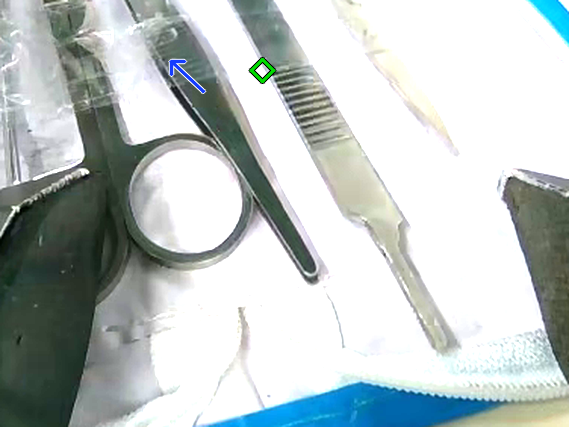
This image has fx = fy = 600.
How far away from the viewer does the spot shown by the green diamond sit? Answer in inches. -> 5.0
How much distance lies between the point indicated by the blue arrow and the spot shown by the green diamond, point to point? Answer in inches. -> 0.8
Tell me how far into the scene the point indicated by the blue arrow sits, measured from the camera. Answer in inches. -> 4.9
